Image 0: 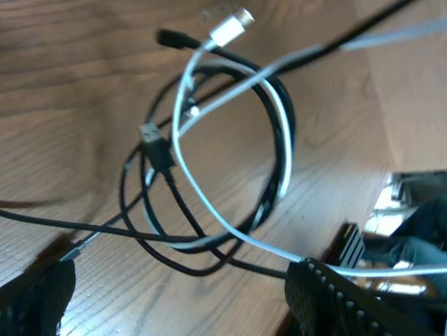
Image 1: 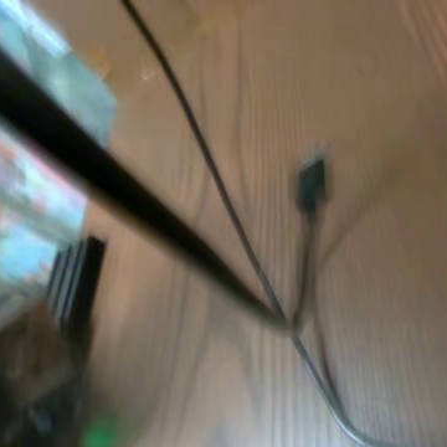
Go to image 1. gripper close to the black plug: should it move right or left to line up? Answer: right
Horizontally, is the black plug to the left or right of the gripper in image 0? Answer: left
